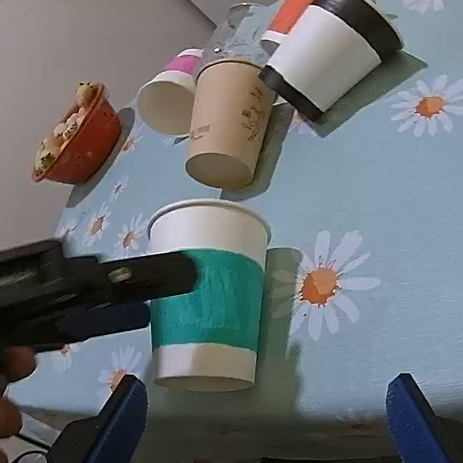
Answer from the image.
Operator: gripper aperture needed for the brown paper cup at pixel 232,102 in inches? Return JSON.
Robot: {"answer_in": 2.2}
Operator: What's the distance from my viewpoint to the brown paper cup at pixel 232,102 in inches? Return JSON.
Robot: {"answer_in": 11.2}
